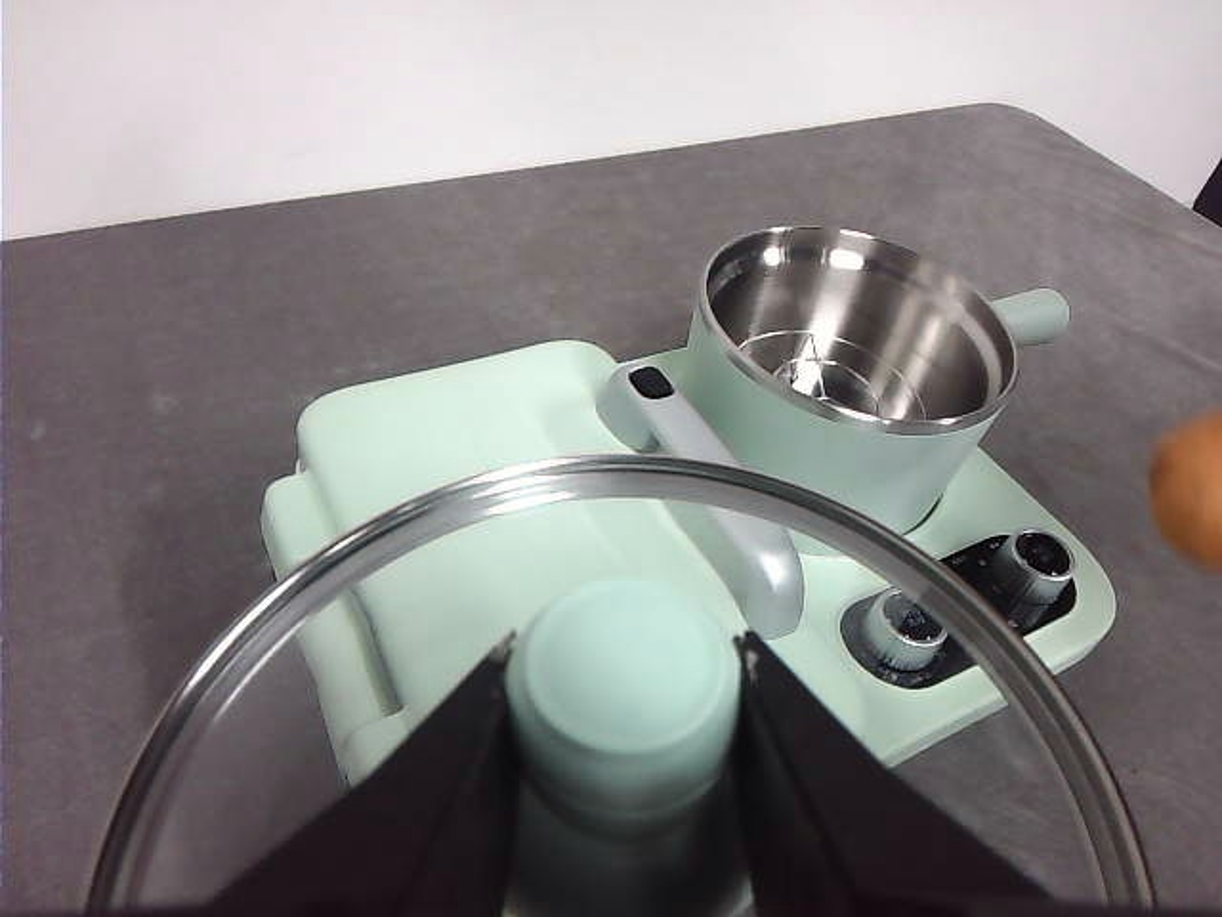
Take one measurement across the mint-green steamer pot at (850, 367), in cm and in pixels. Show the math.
Real size ≈ 14.3 cm
Edges: (692, 325), (995, 417)
Size in the image = √((995 - 692)² + (417 - 325)²) = 317 px
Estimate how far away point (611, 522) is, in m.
0.379
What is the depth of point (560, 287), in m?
0.642
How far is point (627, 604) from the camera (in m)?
0.117
